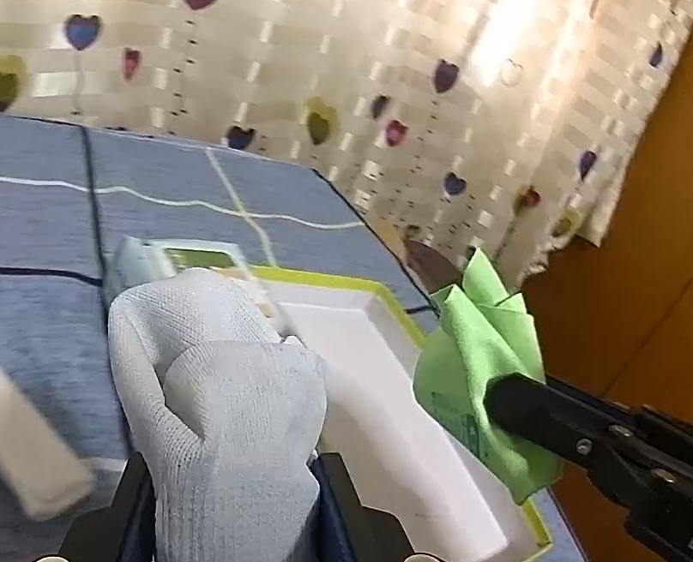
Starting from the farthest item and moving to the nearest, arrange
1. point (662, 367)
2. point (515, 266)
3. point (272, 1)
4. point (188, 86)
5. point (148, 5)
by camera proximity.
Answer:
point (515, 266) > point (662, 367) > point (188, 86) > point (272, 1) > point (148, 5)

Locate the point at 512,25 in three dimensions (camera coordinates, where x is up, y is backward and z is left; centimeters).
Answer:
(46.6, -85.7, -32.4)

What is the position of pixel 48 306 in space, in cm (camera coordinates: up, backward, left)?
(-1.4, -31.4, 19.9)

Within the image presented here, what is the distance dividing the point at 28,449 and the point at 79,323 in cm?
12.2

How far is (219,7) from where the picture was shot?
25.10 inches

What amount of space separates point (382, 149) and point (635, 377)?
26.67 inches

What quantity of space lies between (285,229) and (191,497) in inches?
19.65

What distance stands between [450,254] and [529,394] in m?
0.991

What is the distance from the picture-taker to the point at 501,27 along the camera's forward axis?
2.840 ft

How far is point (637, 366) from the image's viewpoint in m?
0.961

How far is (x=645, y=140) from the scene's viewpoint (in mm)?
977

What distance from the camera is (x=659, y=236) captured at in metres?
0.950

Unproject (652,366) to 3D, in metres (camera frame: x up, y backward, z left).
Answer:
(-0.150, -0.937, -0.634)

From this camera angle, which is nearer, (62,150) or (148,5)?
(62,150)

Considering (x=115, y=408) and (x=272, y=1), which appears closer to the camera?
(x=115, y=408)

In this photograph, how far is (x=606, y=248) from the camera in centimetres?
104.6

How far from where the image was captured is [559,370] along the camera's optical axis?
1.105 metres

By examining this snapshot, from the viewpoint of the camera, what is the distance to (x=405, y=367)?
45.9 centimetres

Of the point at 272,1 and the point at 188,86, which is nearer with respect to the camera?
the point at 272,1

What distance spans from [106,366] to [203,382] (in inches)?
9.68

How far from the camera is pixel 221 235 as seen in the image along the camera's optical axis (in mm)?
499

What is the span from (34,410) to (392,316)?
0.323 m

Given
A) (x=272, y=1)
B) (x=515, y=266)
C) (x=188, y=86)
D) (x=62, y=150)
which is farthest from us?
(x=515, y=266)
